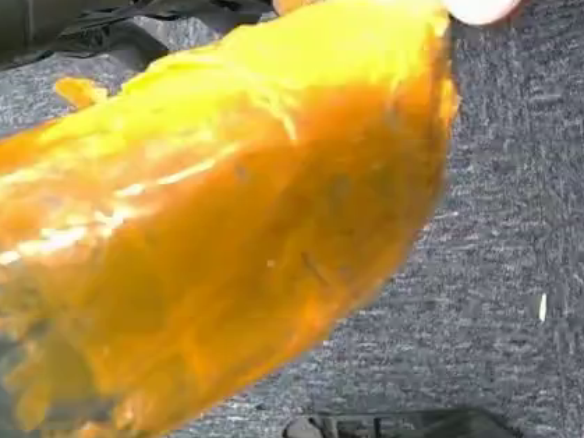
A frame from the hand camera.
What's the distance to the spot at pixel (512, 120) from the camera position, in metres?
0.662 m
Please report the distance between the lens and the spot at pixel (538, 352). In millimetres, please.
626 mm
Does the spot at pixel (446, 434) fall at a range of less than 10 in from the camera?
No
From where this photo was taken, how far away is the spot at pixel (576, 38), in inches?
25.4 in
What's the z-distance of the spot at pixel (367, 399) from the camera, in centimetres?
68.0 cm
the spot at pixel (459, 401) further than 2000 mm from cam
No
